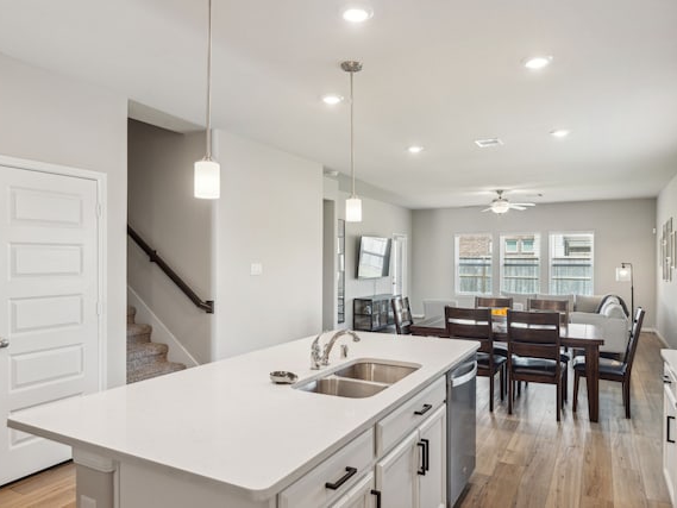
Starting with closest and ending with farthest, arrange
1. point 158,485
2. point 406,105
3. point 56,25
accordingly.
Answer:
point 158,485 < point 56,25 < point 406,105

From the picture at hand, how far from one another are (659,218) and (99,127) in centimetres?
944

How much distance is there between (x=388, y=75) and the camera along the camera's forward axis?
10.6 feet

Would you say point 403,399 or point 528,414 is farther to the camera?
point 528,414

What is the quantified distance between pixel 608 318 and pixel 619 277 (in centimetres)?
462

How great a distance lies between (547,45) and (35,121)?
10.6ft

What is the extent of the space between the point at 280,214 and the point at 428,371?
3507 millimetres

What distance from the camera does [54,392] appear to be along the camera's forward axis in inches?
128

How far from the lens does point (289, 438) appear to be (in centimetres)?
141

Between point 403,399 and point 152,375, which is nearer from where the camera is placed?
point 403,399

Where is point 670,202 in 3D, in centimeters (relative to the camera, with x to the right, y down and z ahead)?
(512, -79, 728)

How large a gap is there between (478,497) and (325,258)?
497 cm

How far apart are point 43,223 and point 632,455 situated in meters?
4.39

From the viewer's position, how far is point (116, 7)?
241cm

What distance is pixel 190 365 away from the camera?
15.1 ft

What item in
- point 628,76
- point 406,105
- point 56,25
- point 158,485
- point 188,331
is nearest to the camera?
point 158,485

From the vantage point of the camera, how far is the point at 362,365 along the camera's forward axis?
8.31 feet

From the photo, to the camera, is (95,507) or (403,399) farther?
(403,399)

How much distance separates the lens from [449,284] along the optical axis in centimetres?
1149

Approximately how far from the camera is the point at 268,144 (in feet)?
16.9

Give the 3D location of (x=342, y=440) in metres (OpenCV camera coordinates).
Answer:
(0.01, 0.56, 1.42)

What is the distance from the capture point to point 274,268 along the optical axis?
533cm

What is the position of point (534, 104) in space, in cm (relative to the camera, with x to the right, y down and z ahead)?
(156, -119, 376)
